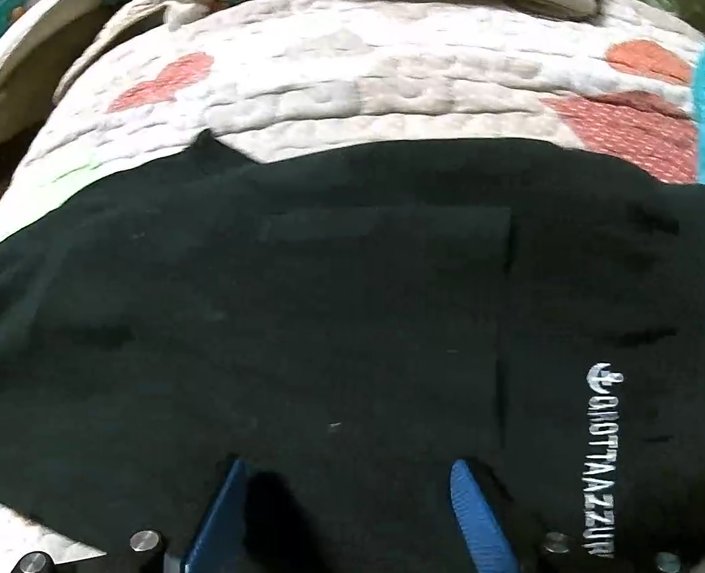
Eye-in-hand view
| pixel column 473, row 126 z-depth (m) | 0.188 |
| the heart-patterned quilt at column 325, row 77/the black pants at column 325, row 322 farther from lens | heart-patterned quilt |
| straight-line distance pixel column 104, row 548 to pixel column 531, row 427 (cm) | 17.2 |
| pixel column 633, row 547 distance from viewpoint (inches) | 3.4 |
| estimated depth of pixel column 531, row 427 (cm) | 11.6 |
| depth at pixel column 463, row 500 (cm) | 9.4 |
